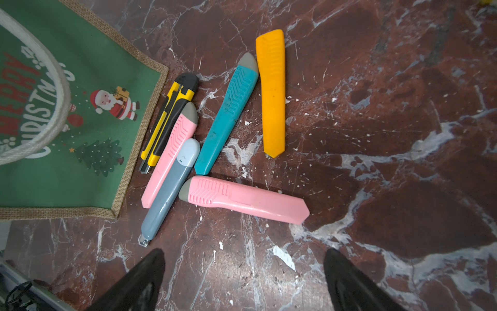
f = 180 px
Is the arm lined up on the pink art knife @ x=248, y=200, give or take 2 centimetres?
nope
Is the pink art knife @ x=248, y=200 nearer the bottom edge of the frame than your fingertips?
Nope.
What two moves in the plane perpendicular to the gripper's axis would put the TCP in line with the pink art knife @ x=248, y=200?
Aligning the claw with the pink art knife @ x=248, y=200 in the gripper frame takes 0.5 centimetres to the right and 3.8 centimetres down.
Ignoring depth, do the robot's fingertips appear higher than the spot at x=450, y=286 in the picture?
Yep.
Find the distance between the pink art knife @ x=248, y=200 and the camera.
The range from the camera to the pink art knife @ x=248, y=200 is 19.2 centimetres.
